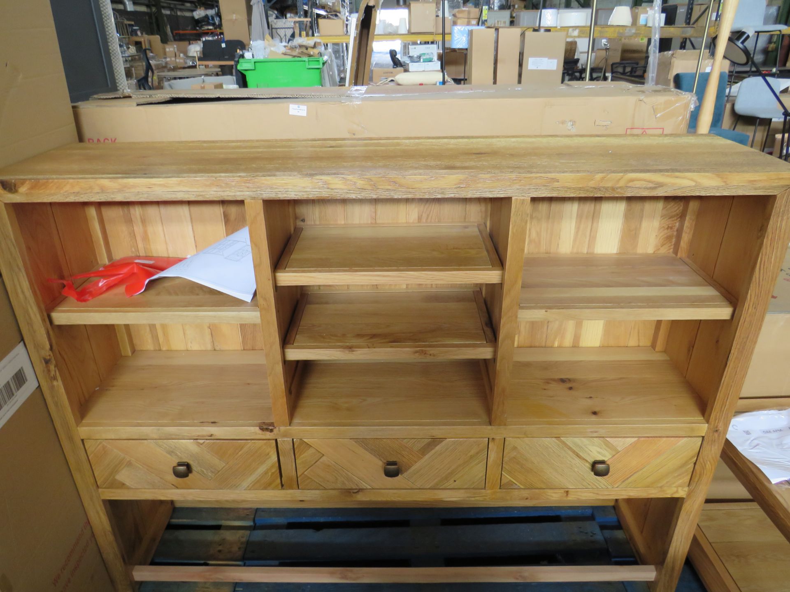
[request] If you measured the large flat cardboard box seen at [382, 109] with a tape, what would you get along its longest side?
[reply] about 1.32 meters
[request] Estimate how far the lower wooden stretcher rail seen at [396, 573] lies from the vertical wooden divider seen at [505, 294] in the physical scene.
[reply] about 0.79 meters
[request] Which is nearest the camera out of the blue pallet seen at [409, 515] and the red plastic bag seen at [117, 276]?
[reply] the red plastic bag
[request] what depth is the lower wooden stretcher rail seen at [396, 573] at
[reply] about 1.58 meters
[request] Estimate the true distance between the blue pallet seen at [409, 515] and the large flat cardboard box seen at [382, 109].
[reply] about 1.11 meters
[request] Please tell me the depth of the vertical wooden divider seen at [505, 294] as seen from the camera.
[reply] about 1.24 meters
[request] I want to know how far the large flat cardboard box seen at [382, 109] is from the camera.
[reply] about 1.40 meters
